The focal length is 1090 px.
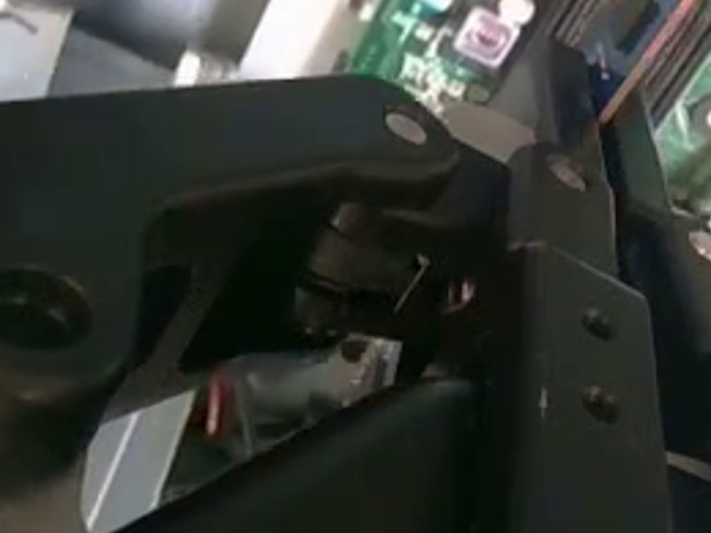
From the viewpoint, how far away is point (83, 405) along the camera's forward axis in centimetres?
7.1

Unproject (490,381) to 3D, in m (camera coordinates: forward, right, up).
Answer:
(0.088, 0.011, -0.009)

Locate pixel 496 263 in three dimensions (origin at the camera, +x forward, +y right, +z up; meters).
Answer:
(0.106, 0.014, 0.000)

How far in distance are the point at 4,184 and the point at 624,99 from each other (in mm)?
87

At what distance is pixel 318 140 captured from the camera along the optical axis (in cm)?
10.4

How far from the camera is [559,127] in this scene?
0.434 feet

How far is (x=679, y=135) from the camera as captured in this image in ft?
0.79

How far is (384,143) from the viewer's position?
109mm

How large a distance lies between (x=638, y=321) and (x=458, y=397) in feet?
0.06

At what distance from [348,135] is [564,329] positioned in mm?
31

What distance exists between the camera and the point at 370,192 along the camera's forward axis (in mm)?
106

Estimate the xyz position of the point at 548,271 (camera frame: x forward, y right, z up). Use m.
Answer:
(0.097, 0.017, -0.001)

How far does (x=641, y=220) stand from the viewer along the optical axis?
0.13 meters

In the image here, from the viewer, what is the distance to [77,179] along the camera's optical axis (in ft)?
0.28

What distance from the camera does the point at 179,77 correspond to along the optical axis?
23.8 cm

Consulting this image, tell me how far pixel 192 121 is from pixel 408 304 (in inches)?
1.20
